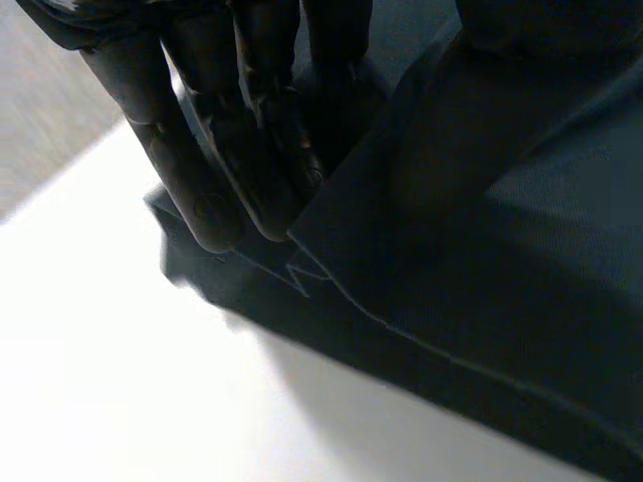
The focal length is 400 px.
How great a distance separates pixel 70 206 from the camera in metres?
0.486

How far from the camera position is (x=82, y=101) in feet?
1.892

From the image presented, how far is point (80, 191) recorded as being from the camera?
1.654 feet

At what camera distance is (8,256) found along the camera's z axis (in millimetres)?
466

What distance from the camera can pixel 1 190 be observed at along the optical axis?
572 millimetres

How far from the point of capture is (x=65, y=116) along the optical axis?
0.574 metres

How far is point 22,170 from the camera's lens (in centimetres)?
57.5

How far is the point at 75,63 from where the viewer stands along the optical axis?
55.5cm

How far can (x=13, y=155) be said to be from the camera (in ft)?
1.845
